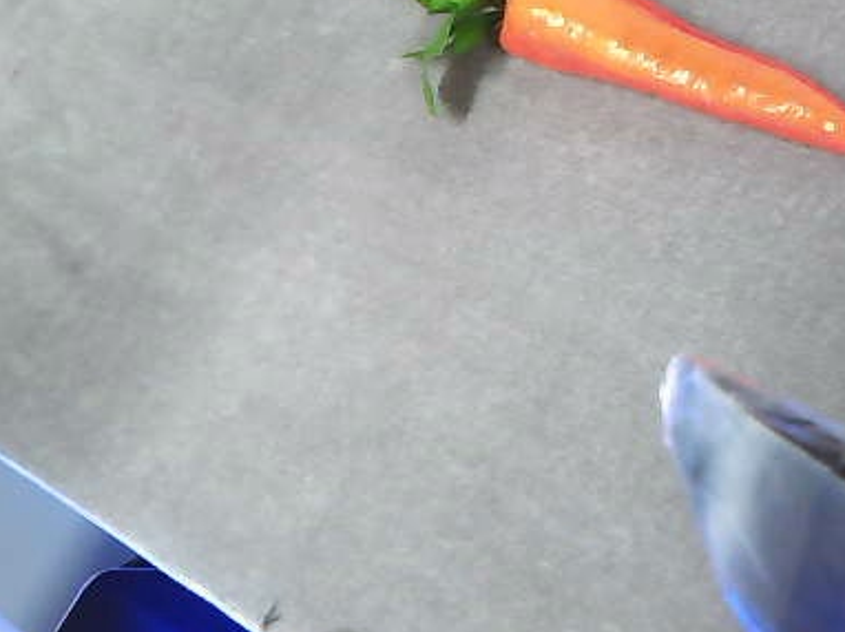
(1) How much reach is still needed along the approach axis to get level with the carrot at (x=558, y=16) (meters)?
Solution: 0.256 m
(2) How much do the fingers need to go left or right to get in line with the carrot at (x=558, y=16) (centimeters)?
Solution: 8.6 cm right
